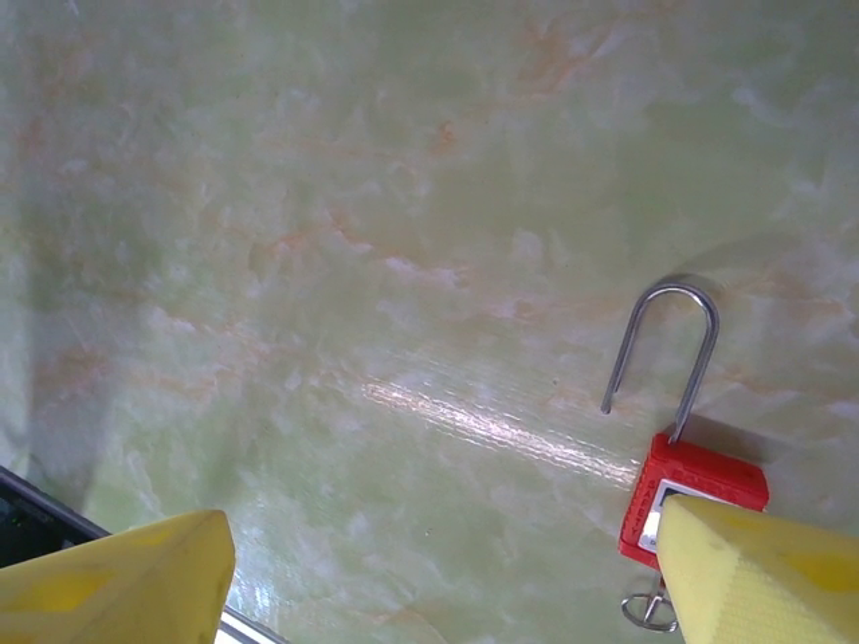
**Question:** Which direction, left or right, aligns the end effector with the shackle at x=665, y=349?
**Answer:** Hmm, right.

**Question:** Tool tip moves 200 millimeters along its heading. Still short of the shackle at x=665, y=349 afterwards?
**Answer:** No.

